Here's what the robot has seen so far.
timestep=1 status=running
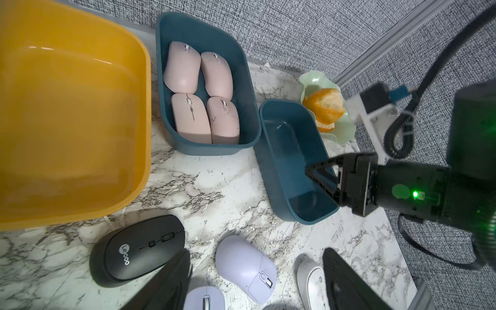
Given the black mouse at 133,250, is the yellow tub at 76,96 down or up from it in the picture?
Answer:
Up.
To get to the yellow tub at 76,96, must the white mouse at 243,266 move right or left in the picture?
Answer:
Left.
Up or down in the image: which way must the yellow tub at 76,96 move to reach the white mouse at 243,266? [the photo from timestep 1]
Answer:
Down.
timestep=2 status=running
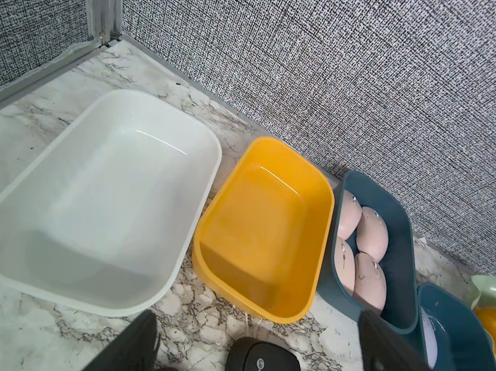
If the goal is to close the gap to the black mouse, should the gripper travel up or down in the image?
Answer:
Down.
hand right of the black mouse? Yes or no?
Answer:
No.
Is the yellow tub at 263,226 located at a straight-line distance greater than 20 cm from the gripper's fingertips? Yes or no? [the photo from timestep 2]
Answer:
Yes.
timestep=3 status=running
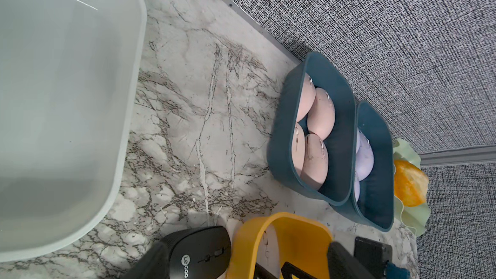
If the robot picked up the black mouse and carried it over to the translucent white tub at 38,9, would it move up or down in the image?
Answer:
Up.
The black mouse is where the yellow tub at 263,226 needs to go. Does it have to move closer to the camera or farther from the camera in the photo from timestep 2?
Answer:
Closer.
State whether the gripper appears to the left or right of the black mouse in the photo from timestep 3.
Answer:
Right.
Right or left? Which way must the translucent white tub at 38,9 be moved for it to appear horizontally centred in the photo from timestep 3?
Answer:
Right.
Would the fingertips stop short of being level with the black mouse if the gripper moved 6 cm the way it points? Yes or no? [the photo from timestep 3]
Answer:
Yes.
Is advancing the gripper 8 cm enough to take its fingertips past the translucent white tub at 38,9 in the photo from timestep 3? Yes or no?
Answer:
No.
